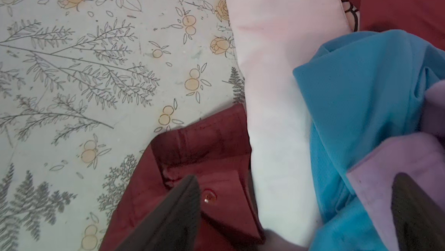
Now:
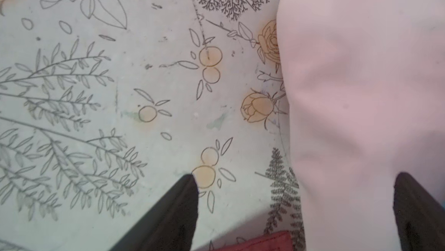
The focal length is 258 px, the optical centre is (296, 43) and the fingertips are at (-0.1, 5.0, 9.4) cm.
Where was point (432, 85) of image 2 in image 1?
[319, 17]
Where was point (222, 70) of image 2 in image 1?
[197, 27]
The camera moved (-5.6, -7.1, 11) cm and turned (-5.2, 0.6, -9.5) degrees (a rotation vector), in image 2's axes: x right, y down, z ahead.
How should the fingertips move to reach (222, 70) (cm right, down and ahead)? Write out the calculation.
Same point in image 1: (197, 27)
Lens distortion: small
Corrected for the turn = (197, 27) rotated by (5.2, -0.6, 9.5) degrees = (199, -13)
Shift in y = -13 - 70 = -83 px
Pixels from centre = -13 - 43 = -56 px
Depth = (focal length * move down - pixels from centre * move ahead) / shift = (258 * (-7.1) - (-56) * 11) / (-83) = (-1831.8 - (-616)) / (-83) = -1215.8 / (-83) = 14.6 cm
Right of the camera ≈ -4.1 cm
Down from the camera ≈ 1.4 cm
Offset = (right, down, depth) - fingertips = (-4.1, 1.4, 14.6) - (-0.1, 5.0, 9.4) = (-4.0, -3.6, 5.2) cm
Is that point where the fingertips would close? no
